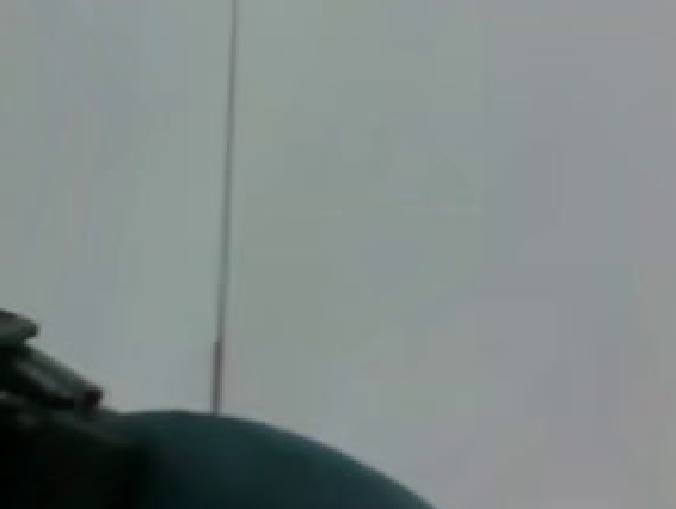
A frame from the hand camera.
please estimate depth for point (142, 127)
Answer: ~0.727m
What's the depth to point (228, 230)?
Answer: ~0.678m
Depth to point (187, 276), please.
Answer: ~0.701m
Depth estimate for point (619, 237), please.
Answer: ~0.515m
is point (13, 338) behind point (488, 259) depth-wise
Write 1 for yes and 0 for no.
Answer: 0
Camera-to-point (478, 290) range?
Answer: ~0.563m
Using depth, how far is point (142, 127) from point (228, 230)?
Answer: ~0.087m
